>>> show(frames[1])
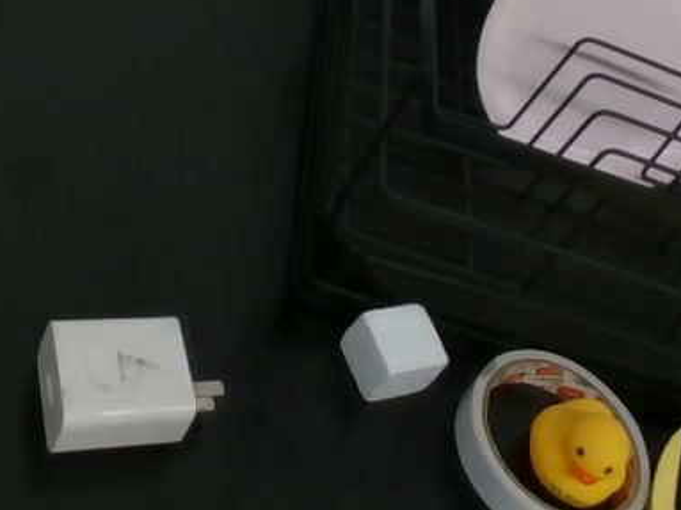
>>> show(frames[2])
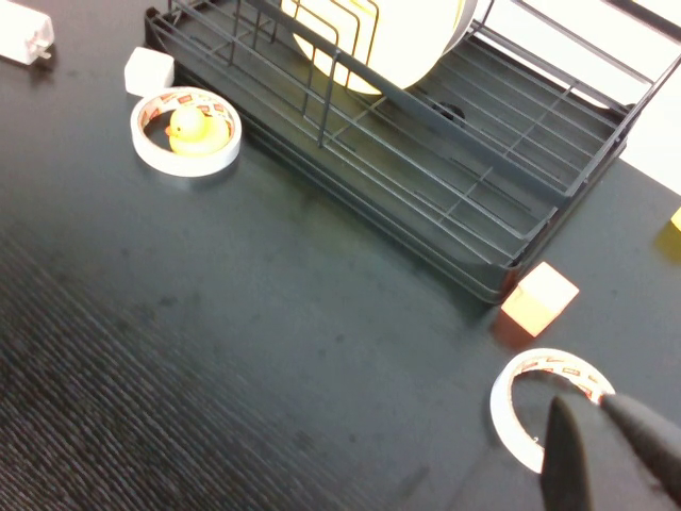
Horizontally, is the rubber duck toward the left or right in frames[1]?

right

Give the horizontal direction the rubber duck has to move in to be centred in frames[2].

right

